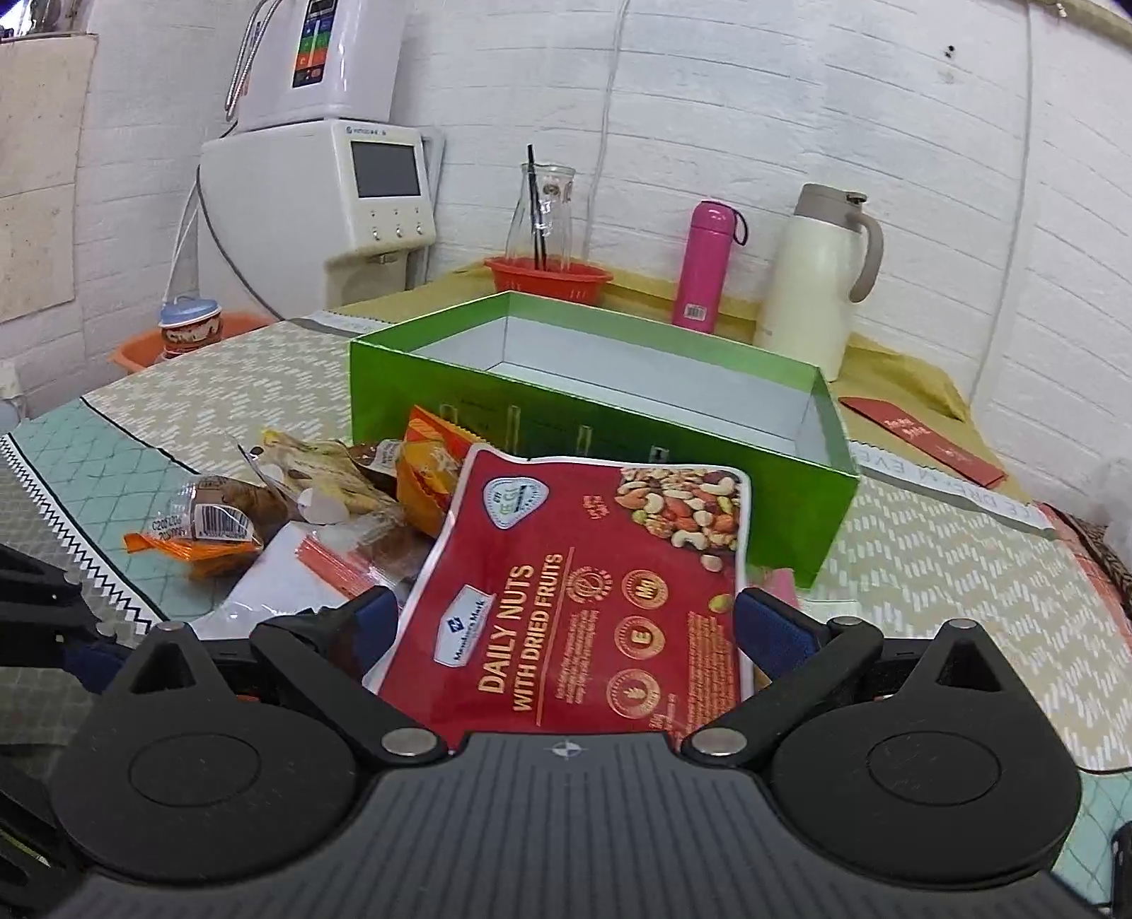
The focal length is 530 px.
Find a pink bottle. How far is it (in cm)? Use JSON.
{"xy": [717, 221], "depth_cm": 65.2}
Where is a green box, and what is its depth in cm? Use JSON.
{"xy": [713, 400], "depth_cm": 42.9}
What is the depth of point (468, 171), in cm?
81.0
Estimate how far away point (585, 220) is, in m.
0.783
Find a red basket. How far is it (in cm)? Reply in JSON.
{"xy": [579, 285], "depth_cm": 67.9}
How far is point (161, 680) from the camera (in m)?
0.063
